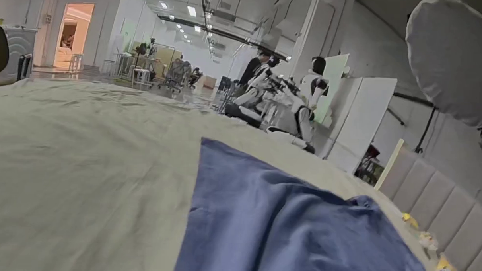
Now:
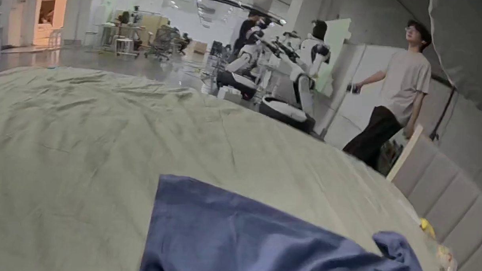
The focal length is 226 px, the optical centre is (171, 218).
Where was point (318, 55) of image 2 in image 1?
[317, 89]
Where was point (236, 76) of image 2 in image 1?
[242, 109]
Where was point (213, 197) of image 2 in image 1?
[234, 152]
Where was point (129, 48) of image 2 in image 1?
[144, 78]
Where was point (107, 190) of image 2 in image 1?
[177, 140]
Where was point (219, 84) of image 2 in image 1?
[227, 115]
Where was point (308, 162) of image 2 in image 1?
[297, 159]
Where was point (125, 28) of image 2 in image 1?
[142, 59]
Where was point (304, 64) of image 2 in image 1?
[304, 97]
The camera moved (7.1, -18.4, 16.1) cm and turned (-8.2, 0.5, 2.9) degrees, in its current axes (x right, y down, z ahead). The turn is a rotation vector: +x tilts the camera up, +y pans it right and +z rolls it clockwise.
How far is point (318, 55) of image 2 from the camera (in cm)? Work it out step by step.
Match in image 1: (317, 89)
Lens distortion: too large to triangulate
Depth by eye ~ 175.0 cm
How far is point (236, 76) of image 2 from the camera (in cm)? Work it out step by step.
Match in image 1: (242, 109)
Lens distortion: too large to triangulate
Depth by eye ~ 317.3 cm
